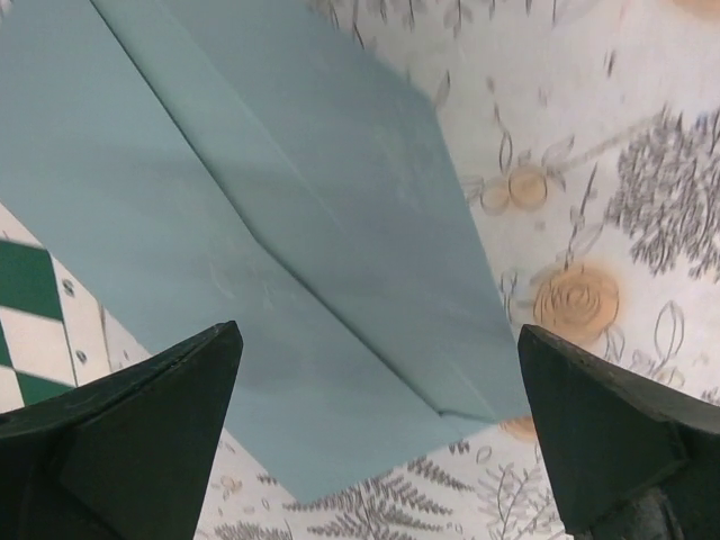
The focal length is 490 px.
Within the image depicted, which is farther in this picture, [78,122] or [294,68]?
[78,122]

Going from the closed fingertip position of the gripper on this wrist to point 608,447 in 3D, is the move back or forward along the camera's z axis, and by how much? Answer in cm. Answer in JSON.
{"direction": "back", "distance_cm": 6.1}

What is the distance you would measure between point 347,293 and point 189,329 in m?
0.07

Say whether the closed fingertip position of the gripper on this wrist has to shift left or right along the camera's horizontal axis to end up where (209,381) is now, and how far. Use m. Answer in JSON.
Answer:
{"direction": "left", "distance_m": 0.044}

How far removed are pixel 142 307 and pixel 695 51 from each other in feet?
0.69

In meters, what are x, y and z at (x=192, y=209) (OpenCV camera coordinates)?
(-0.061, -0.022, 0.180)

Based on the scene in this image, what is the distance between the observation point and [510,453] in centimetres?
18.7

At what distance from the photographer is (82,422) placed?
77 millimetres

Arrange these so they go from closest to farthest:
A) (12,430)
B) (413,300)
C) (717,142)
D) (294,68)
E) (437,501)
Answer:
(12,430), (717,142), (294,68), (413,300), (437,501)

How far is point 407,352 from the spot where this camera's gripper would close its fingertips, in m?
0.04

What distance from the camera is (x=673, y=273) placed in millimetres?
143

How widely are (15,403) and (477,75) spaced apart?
275 millimetres

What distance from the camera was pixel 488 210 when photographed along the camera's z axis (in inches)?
5.93

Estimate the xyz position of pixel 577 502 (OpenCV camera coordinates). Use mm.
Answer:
(48, 51, 102)

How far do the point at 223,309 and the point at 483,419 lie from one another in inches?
4.36

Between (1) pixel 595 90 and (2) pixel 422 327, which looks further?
(2) pixel 422 327

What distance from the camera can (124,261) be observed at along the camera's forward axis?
0.653 feet

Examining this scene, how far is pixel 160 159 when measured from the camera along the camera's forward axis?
0.17 m

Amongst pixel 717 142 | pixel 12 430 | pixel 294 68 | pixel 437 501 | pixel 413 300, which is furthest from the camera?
pixel 437 501

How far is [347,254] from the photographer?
17.1 cm

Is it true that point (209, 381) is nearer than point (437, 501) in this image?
Yes

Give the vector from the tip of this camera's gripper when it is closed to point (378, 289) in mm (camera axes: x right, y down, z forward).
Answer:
(2, -13, 24)

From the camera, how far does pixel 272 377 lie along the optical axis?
20.4 cm

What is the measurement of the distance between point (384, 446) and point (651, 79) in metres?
0.16

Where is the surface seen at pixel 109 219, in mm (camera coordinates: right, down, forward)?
(-97, -19, 192)

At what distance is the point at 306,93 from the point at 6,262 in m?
0.16

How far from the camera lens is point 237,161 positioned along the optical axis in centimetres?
16.8
